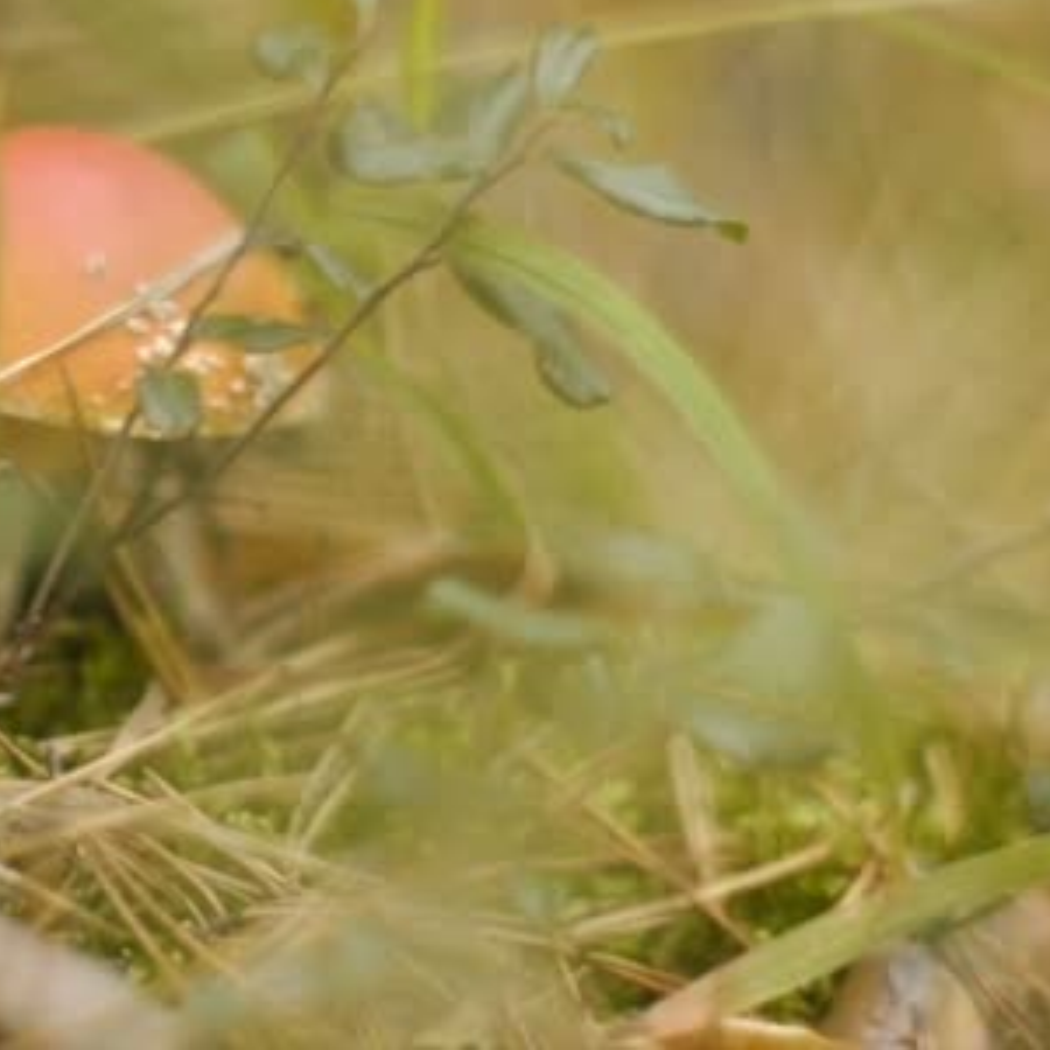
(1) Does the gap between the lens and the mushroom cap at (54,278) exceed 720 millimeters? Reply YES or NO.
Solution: NO
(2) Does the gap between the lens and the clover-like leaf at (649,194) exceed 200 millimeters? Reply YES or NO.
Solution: YES
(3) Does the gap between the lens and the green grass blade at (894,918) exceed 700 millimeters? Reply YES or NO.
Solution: NO
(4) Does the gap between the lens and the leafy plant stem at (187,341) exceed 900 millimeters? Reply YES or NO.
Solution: NO
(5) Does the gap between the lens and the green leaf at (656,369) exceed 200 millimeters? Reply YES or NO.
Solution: YES
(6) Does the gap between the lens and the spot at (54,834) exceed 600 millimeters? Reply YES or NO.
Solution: NO
